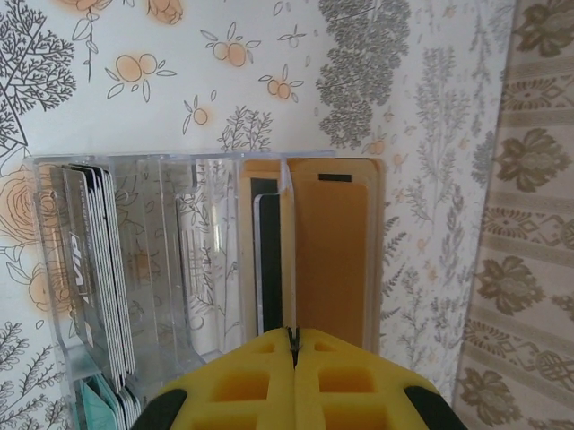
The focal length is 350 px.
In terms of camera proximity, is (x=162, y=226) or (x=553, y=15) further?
(x=553, y=15)

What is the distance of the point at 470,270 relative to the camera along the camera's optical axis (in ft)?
1.272

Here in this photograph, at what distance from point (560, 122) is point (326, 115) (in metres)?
0.273

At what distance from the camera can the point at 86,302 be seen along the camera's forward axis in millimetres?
151

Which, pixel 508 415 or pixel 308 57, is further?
pixel 508 415

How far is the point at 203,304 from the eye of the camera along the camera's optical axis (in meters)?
0.218

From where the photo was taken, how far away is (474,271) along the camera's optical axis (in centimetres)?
42.9

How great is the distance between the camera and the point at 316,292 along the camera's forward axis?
13.3cm

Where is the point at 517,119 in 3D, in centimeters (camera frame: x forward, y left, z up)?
(38.5, -25.3, 10.6)

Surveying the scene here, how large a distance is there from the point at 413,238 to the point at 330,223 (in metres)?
0.223

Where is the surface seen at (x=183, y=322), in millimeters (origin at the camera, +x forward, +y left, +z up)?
(213, 65, -66)

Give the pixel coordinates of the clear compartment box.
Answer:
(179, 260)

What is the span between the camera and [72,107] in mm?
165

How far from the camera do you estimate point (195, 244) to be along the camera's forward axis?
0.209 m

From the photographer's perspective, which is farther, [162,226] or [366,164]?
[162,226]

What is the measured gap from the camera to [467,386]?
0.438 metres

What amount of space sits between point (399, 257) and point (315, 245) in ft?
0.689

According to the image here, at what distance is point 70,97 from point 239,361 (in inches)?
6.11
